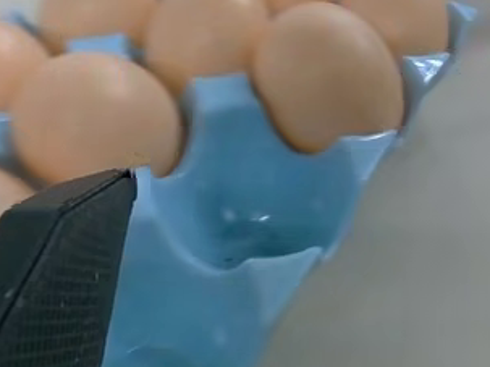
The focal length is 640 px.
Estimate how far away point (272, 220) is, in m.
0.177
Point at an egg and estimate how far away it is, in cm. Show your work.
Position in the image: (325, 71)
Endpoints: (258, 94), (391, 54)
Span in the image = √((391 − 258)² + (94 − 54)²) = 139 px
Physical span ≈ 4.0 cm
Depth = focal length × physical span / span in the image = 640 × 4.0 / 139 = 18.4 cm
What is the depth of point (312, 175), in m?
0.175
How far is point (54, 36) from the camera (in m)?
0.203
